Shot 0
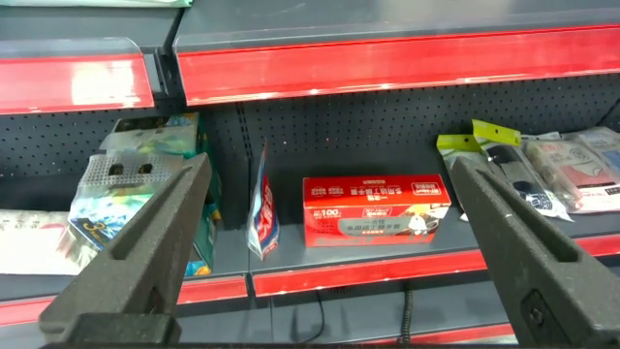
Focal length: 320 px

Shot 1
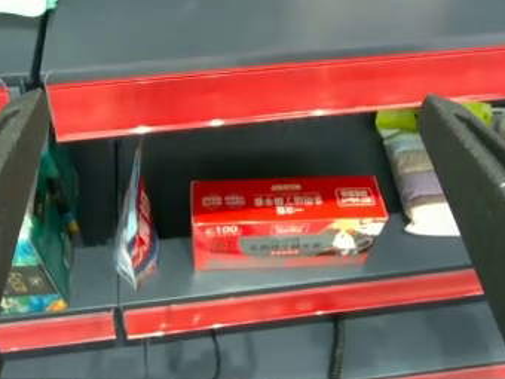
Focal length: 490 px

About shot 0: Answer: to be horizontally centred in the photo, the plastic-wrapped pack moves left.
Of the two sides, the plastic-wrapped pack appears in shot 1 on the left.
